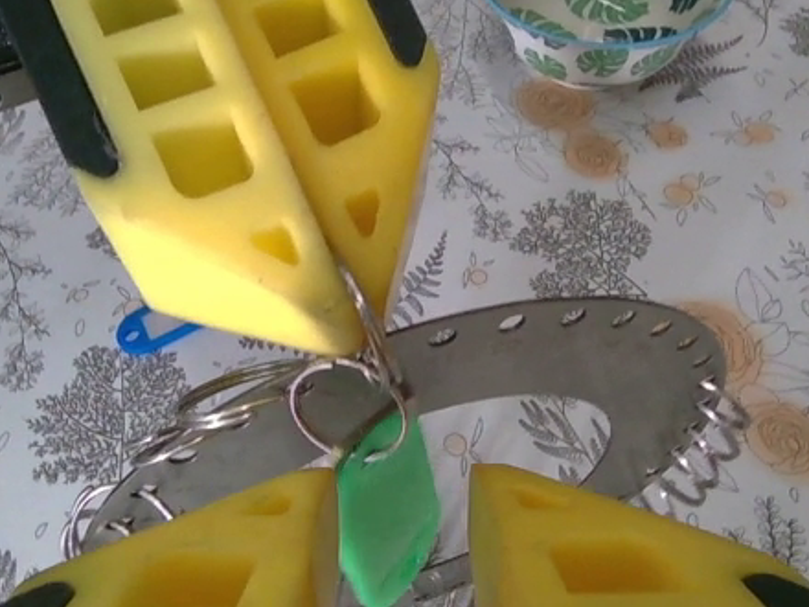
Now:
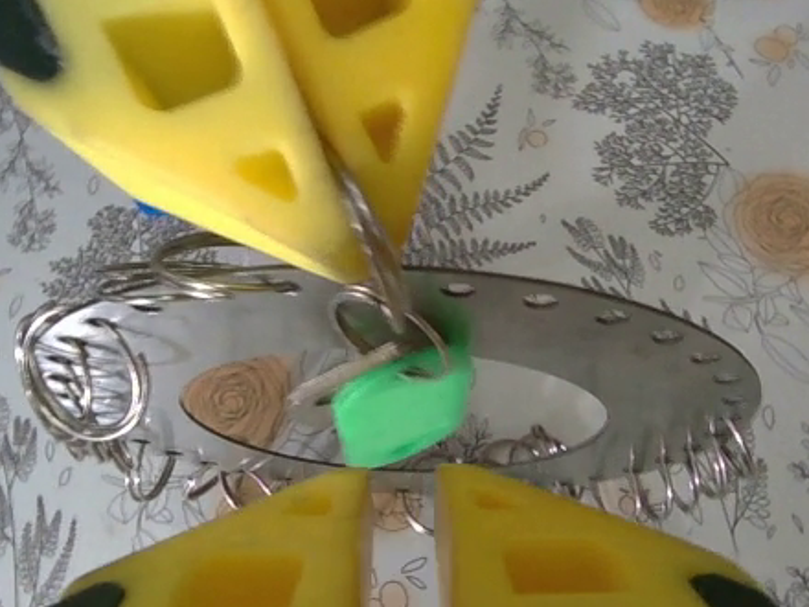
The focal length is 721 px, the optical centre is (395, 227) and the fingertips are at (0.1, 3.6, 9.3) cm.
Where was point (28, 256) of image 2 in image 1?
[16, 395]
